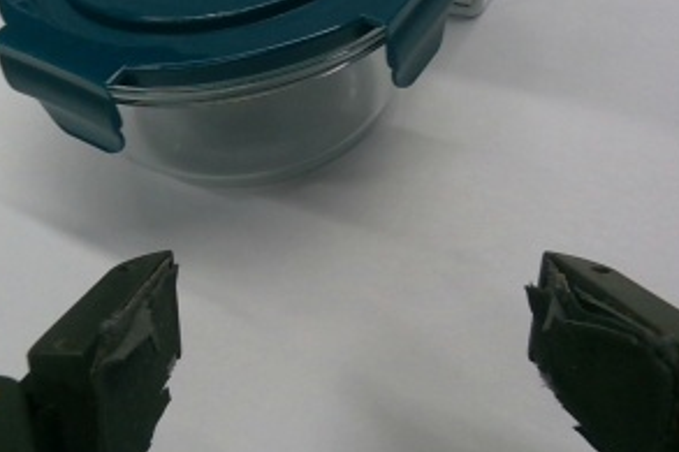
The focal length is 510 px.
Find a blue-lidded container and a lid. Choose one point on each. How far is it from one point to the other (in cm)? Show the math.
Blue-lidded container: at (242, 68), depth ≈ 13.3 cm
Lid: at (105, 38), depth ≈ 14.5 cm
Offset across the image ≈ 4.4 cm
Depth offset = 14.5 - 13.3 = 1.2 cm
Straight-line distance = sqrt(offset across the image^2 + depth offset^2) = sqrt(4.4^2 + 1.2^2) = 4.6 cm
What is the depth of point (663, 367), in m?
0.066
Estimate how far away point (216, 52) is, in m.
0.134
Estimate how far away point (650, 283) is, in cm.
15.8
